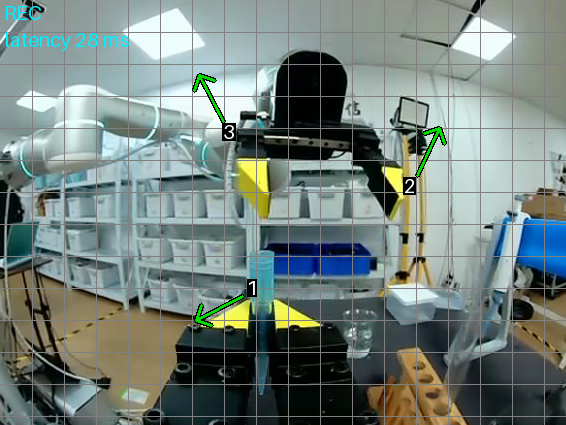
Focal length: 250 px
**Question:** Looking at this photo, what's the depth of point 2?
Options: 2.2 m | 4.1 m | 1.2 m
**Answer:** 2.2 m

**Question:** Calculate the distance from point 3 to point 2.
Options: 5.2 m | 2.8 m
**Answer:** 2.8 m

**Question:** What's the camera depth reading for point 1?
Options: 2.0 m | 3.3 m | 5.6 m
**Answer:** 2.0 m

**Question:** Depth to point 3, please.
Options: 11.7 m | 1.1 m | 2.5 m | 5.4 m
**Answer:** 2.5 m

